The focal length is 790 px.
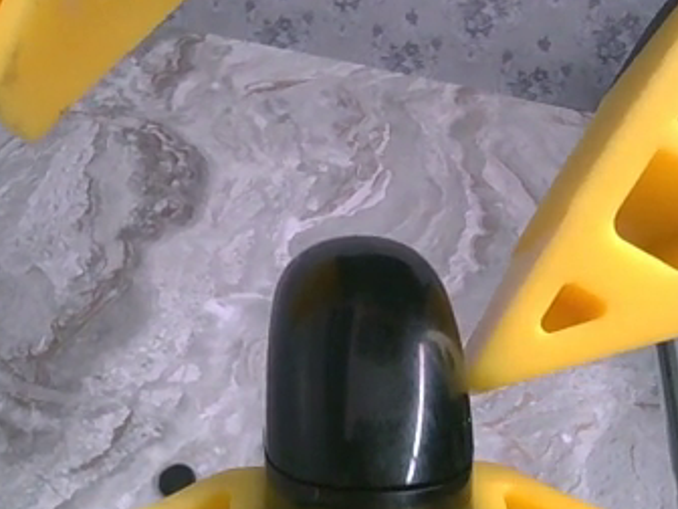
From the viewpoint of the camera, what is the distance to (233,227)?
487mm

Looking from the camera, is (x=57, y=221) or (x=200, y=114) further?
(x=200, y=114)

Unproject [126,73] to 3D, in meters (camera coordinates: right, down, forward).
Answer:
(-0.159, -0.135, 0.590)

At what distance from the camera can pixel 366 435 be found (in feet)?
0.228

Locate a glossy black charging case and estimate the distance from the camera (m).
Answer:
[366,431], 0.070 m

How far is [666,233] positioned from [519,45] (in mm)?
622

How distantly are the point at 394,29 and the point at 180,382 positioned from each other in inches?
16.02

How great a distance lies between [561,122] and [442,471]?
57.9 centimetres

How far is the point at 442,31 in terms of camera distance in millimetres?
681

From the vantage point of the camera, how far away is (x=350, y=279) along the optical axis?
0.255ft

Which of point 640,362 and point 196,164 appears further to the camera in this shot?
point 196,164

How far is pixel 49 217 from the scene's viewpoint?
1.556ft

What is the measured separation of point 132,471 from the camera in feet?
1.204

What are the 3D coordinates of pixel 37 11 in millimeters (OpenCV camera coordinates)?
(-35, -28, 90)

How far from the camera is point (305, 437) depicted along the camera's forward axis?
0.232ft

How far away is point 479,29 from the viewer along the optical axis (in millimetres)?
673

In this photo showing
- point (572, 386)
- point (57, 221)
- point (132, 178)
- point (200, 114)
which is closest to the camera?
point (572, 386)

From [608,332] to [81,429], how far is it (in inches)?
13.44
